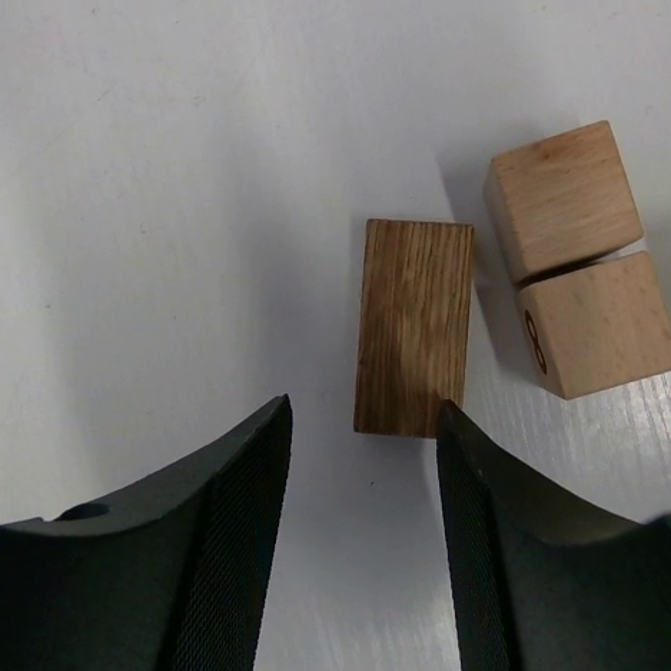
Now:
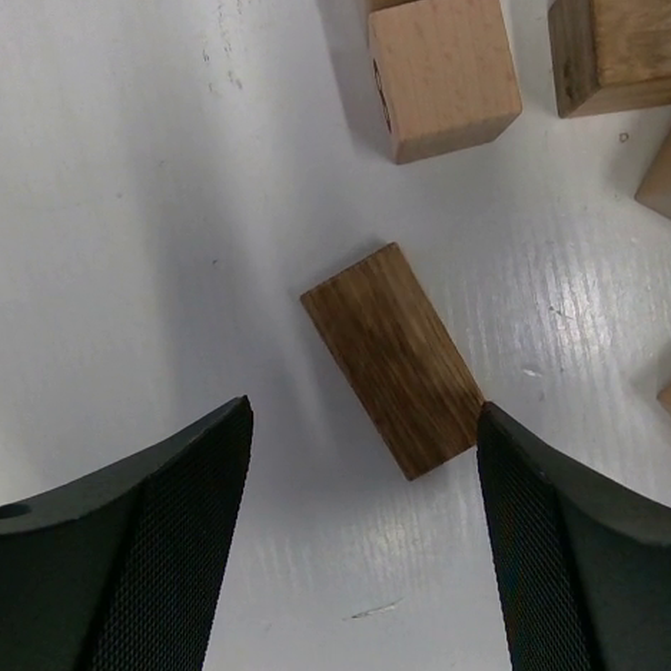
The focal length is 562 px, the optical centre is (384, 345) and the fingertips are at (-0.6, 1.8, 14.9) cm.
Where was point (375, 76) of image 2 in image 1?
[526, 323]
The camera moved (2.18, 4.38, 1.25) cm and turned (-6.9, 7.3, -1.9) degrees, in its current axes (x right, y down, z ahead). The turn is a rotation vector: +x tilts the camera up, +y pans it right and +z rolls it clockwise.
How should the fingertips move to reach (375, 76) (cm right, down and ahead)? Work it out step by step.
In image 1: (526, 323)
Lens distortion: small
Corrected for the turn = (526, 323) rotated by (6.9, -7.3, 1.9) degrees = (455, 259)
Disparity in y = 259 - 76 = 183 px
Pixels from centre = 259 - 345 = -86 px
Depth = (focal length · move down - pixels from centre · move ahead) / disparity = (562 · 4.38 - (-86) · 1.25) / 183 = (2461.56 - (-107.5)) / 183 = 2569.06 / 183 = 14.0 cm
Right of the camera = (x - centre x) · depth / focal length = (375 - 384) · 14.0 / 562 = -0.2 cm
Down from the camera = (y - centre y) · depth / focal length = (76 - 345) · 14.0 / 562 = -6.7 cm
From the fingertips = (right, down, depth) - fingertips = (-0.2, -6.7, 14.0) - (-0.6, 1.8, 14.9) = (0.4, -8.5, -0.9) cm
Between the fingers? no
